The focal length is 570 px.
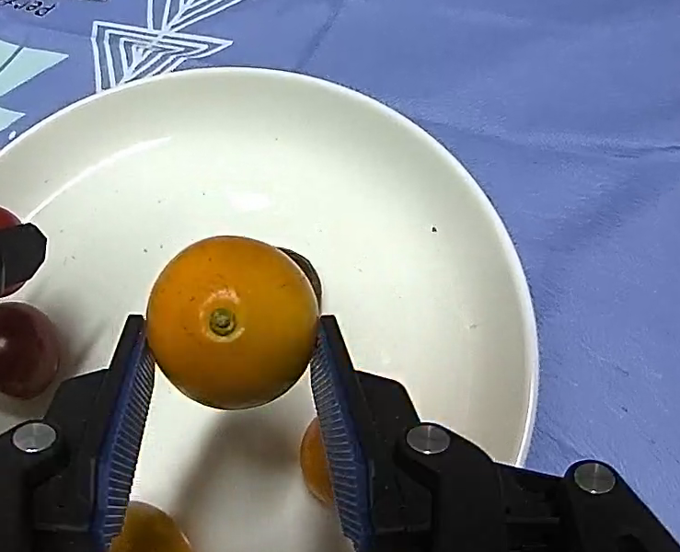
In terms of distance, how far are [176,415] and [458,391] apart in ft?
0.332

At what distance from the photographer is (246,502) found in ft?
0.604

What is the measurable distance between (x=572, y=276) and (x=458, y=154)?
77mm

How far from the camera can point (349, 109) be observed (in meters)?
0.227

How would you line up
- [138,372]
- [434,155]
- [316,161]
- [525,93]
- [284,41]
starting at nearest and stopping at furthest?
[138,372], [434,155], [316,161], [525,93], [284,41]

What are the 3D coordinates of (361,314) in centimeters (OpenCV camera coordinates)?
(0.8, 1.4, 21.3)

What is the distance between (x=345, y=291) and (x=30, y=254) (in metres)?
0.115

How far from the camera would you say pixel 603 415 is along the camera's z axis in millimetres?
193

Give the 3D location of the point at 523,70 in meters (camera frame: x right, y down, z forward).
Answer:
(0.099, -0.102, 0.271)

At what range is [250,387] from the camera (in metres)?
0.107

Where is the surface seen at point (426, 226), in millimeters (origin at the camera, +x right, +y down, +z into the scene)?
(34, -18, 219)

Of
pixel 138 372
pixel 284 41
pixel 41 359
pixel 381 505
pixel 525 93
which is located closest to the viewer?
pixel 381 505

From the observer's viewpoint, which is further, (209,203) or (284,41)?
(284,41)

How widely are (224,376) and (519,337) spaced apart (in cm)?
11.0

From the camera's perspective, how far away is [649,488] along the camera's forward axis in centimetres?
17.7

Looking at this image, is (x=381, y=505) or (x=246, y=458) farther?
(x=246, y=458)

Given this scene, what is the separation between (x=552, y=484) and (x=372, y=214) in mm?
159

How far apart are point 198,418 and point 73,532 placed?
5.47 inches

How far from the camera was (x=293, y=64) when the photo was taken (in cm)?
28.7

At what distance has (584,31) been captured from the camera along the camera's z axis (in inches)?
11.05

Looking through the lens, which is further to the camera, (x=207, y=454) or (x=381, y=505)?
(x=207, y=454)

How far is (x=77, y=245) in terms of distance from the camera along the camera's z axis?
23.1cm

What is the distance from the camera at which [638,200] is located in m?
0.229
